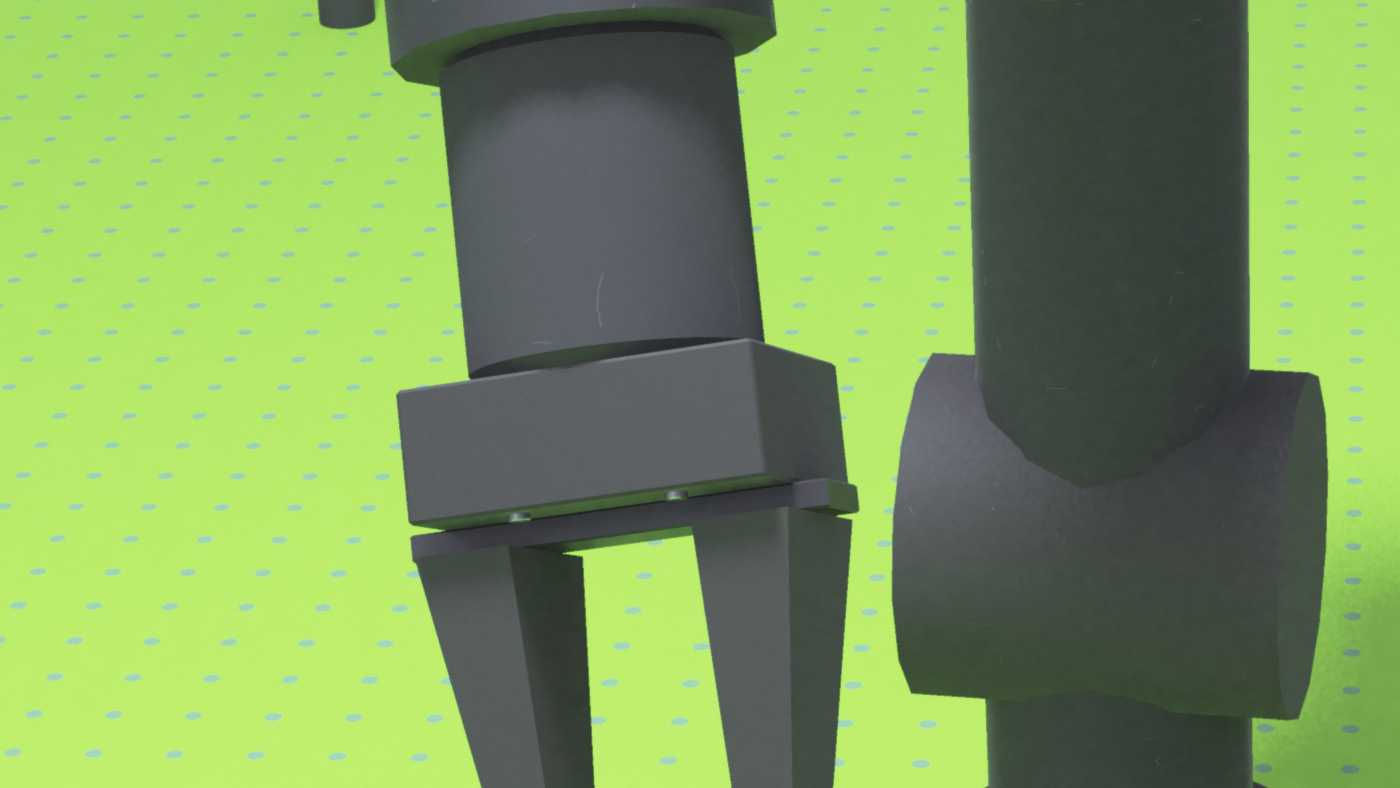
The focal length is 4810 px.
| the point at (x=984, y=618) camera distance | 1.41 m. |
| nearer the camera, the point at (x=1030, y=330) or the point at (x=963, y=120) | The point at (x=1030, y=330). |
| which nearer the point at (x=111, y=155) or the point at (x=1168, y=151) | The point at (x=1168, y=151). |
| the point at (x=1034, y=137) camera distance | 1.37 m. |
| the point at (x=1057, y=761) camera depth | 1.44 m. |
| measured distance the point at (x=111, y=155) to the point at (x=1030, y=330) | 0.91 m. |
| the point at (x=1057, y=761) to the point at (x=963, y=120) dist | 0.80 m. |
